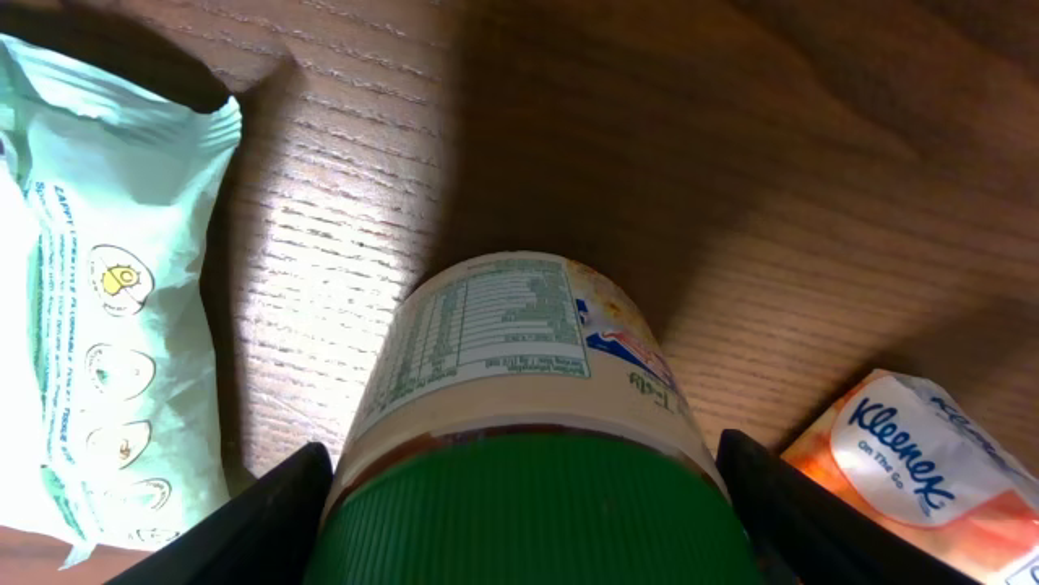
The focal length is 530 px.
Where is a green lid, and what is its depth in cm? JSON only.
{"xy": [510, 509], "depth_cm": 6.1}
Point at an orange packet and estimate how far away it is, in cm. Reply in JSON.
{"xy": [893, 449], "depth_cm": 12.0}
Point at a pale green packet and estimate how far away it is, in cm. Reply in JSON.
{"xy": [117, 156], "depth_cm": 8.9}
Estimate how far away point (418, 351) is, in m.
0.094
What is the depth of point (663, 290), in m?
0.128
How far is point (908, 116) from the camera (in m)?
0.110
